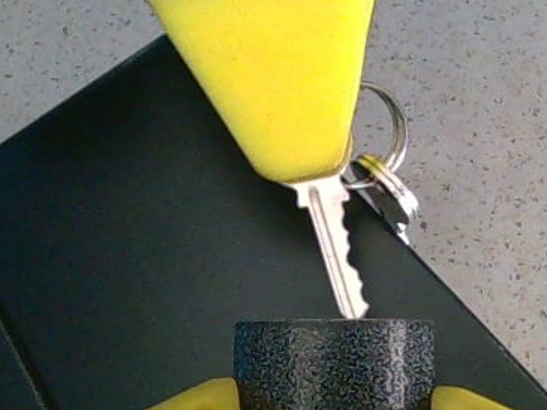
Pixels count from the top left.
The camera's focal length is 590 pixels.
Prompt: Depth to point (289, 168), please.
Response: 4.0 inches

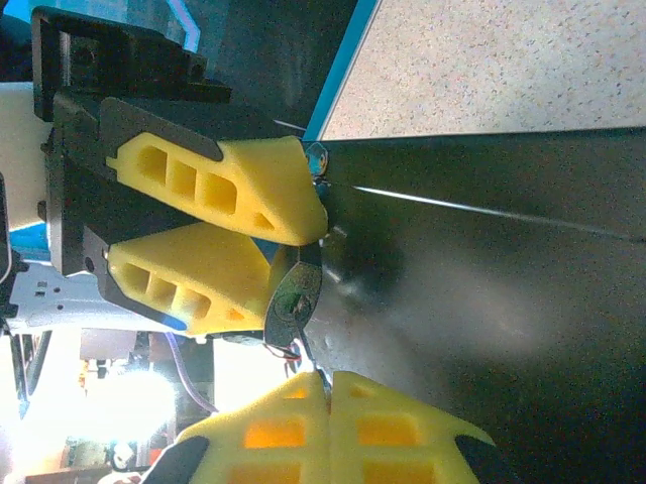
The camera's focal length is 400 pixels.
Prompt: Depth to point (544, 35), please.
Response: 11.0 inches

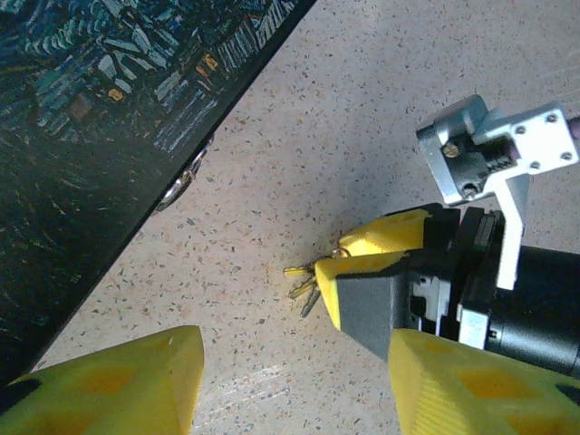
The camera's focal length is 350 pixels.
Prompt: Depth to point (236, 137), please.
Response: 8.3 inches

